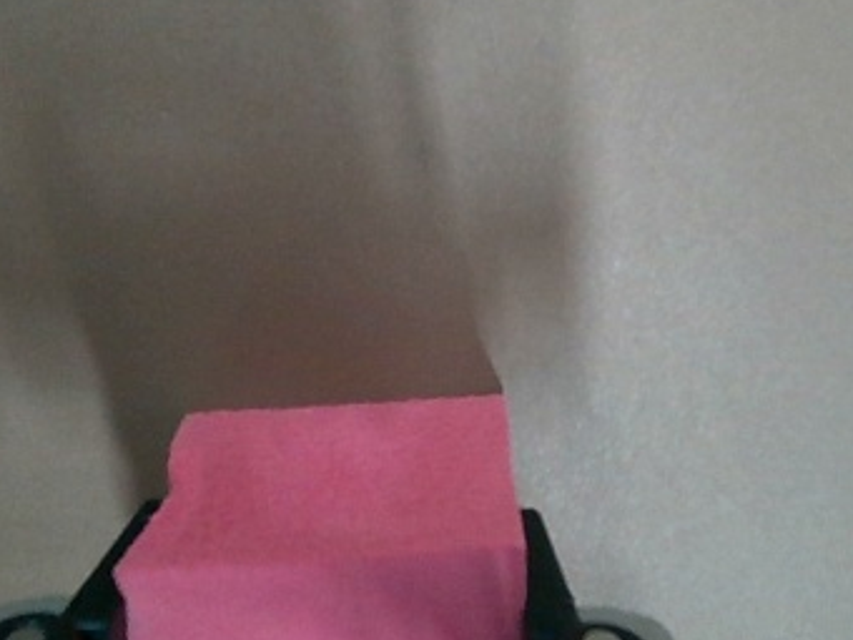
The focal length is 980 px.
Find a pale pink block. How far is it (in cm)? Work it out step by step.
Pixel: (324, 583)
Edge pixels: (127, 611), (523, 602)
Span in the image = √((523 - 127)² + (611 - 602)²) = 396 px
Physical span ≈ 5.3 cm
Depth = focal length · physical span / span in the image = 980 · 5.3 / 396 = 13.1 cm
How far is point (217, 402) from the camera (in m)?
0.18
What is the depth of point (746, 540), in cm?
18.6
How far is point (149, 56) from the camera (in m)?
0.16
